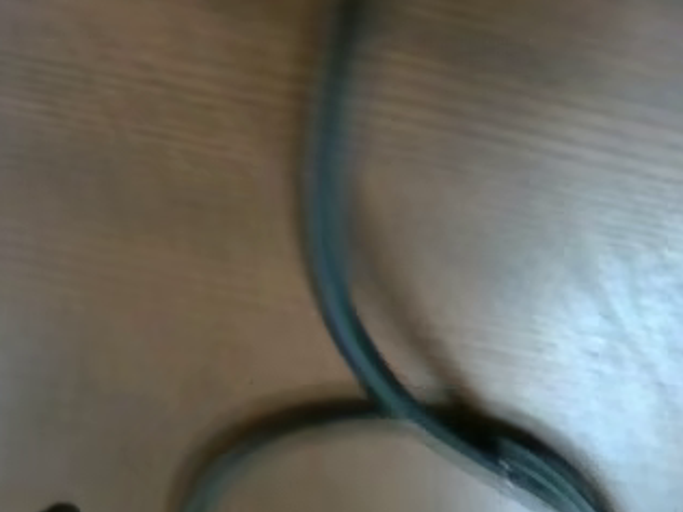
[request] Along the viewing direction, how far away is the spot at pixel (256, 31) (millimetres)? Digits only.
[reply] 121
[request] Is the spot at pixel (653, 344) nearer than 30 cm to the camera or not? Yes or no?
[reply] yes
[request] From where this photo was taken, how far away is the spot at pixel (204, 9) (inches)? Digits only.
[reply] 5
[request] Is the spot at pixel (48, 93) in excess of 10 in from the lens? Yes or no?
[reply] no
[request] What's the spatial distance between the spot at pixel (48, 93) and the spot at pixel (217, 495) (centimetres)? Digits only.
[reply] 12
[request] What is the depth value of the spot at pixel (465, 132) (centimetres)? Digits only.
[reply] 13
